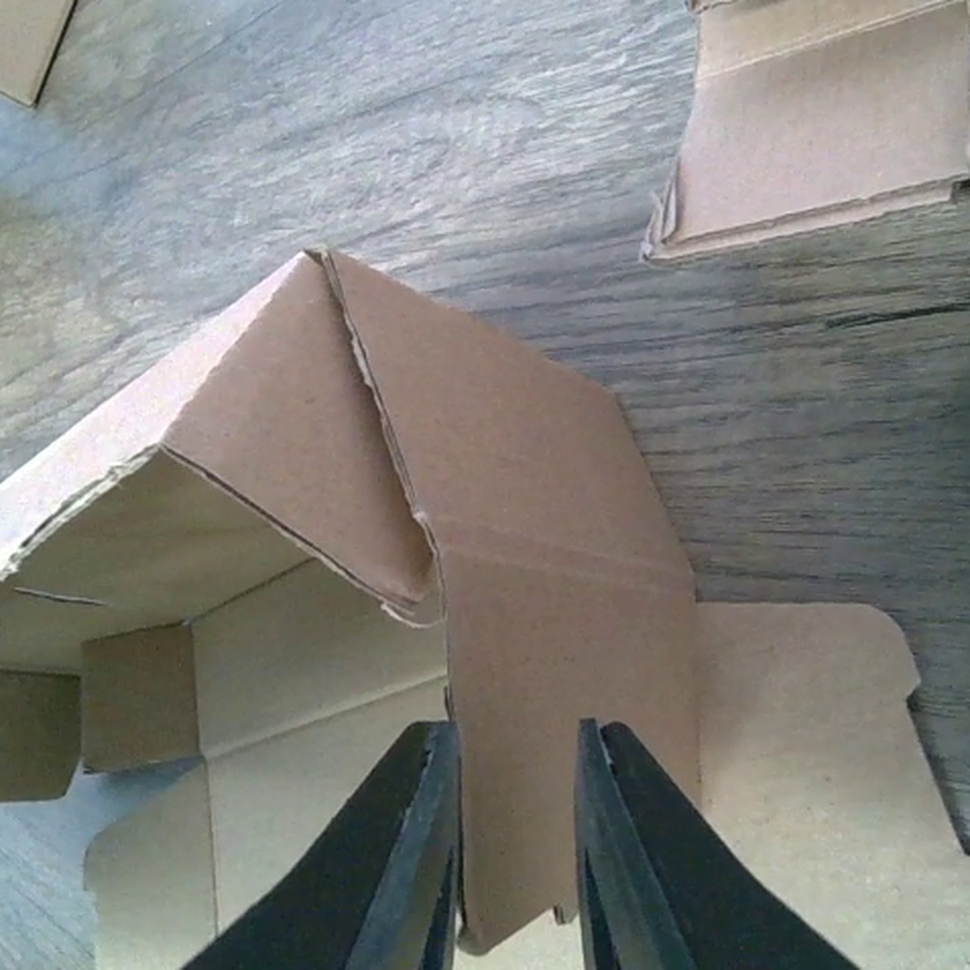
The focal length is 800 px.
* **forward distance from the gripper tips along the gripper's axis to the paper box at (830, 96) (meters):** 0.10
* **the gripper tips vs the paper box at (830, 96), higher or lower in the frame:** lower
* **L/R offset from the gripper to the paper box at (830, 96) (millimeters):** 62 to the right
